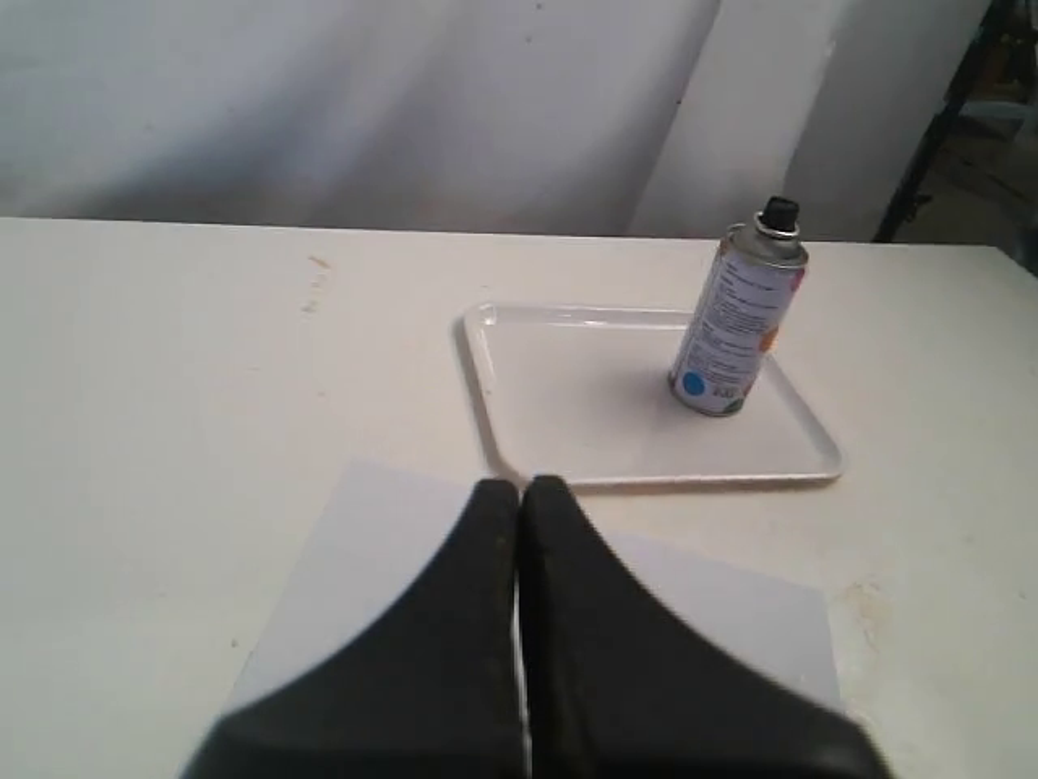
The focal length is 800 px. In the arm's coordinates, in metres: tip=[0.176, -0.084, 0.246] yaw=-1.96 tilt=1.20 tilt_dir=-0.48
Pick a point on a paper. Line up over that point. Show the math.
Paper: pixel (386, 518)
Spot straight below the gripper: below the picture
Error right in the picture ≈ -0.015 m
Error up in the picture ≈ 0.212 m
Picture right, in the arm's axes = (cos(yaw), sin(yaw)) = (cos(-1.96), sin(-1.96)) = (-0.379, -0.925)
Picture up, in the arm's axes = (-sin(yaw), cos(yaw)) = (0.925, -0.379)
Move = error right × picture right + error up × picture up = -0.015 × (-0.379, -0.925) + 0.212 × (0.925, -0.379) = (0.202, -0.066) m
New position = tip + move = (0.176, -0.084) + (0.202, -0.066) = (0.378, -0.150) m
Length of the move = √(0.202² + (-0.066)²) = 0.213 m
Lined up before the move (within 0.02 m)? 0.213 ≥ 0.02, so no
